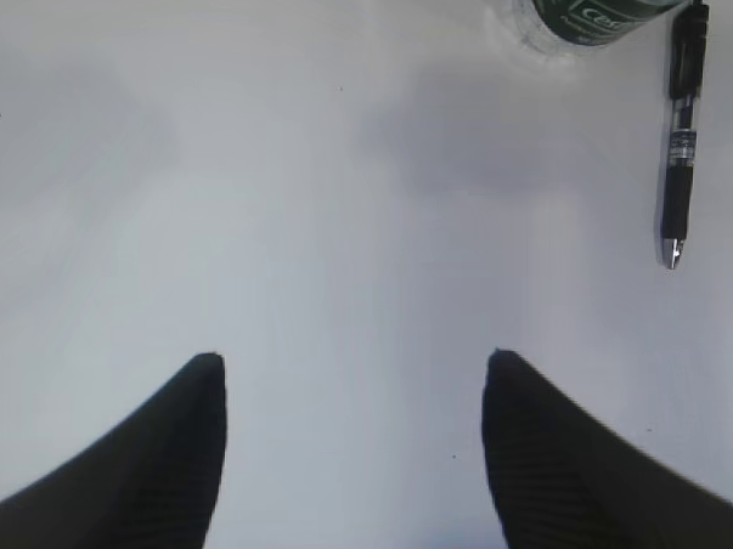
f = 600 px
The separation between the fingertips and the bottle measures 21.7 cm.
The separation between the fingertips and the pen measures 29.9 cm.
